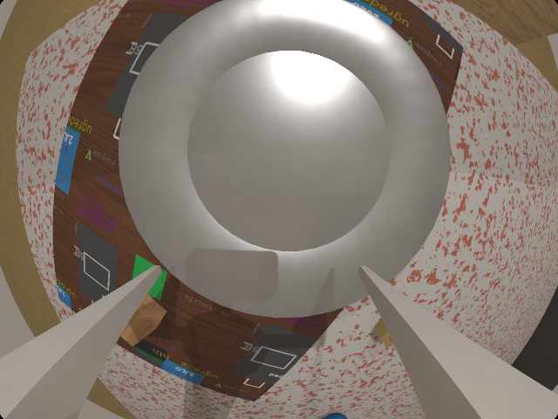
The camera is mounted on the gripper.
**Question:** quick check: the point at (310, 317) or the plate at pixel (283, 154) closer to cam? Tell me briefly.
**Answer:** The plate at pixel (283, 154) is nearer.

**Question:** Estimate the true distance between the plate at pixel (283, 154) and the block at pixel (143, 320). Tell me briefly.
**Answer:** Roughly 16.1cm.

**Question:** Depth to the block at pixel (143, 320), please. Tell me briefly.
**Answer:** I'd say 12.9cm.

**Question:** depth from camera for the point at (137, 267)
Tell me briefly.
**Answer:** The camera is 14.3cm from the point at (137, 267).

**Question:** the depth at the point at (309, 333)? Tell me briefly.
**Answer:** Depth: 16.0cm.

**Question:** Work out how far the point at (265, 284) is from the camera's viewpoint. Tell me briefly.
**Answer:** About 13.5cm from the camera.

